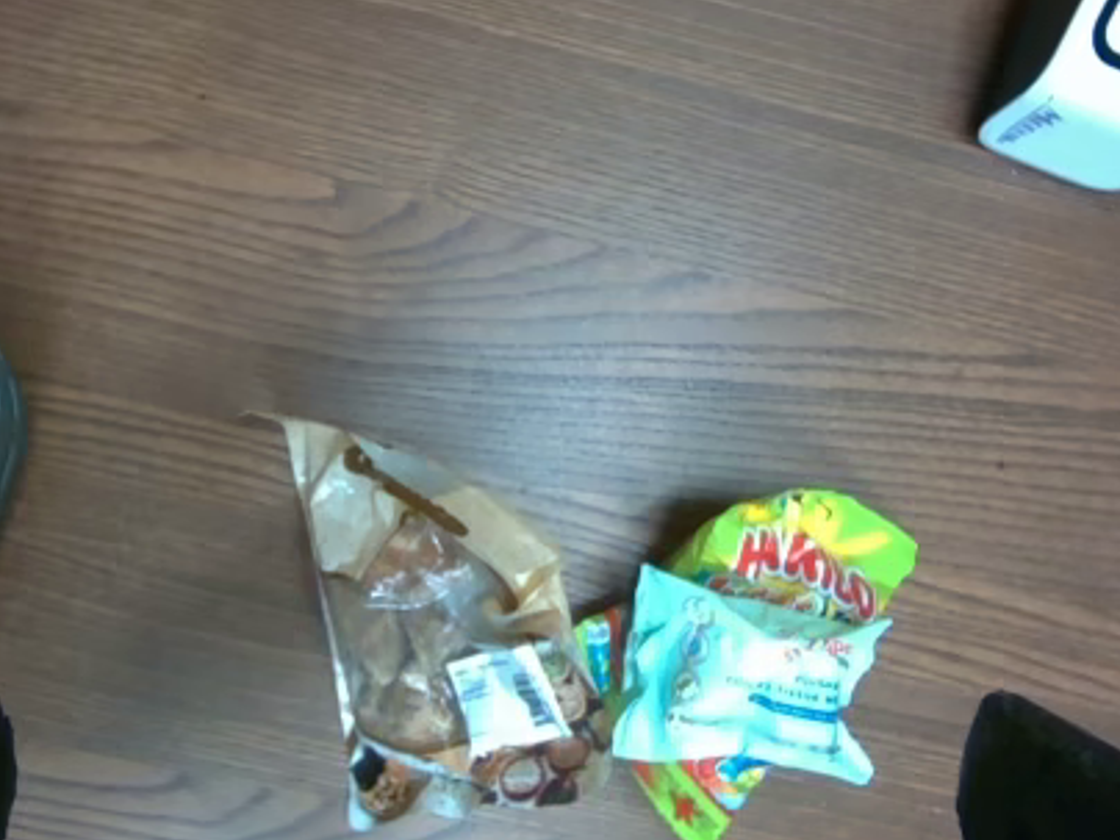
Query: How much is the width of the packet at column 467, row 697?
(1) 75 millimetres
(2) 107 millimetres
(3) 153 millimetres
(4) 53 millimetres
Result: 2
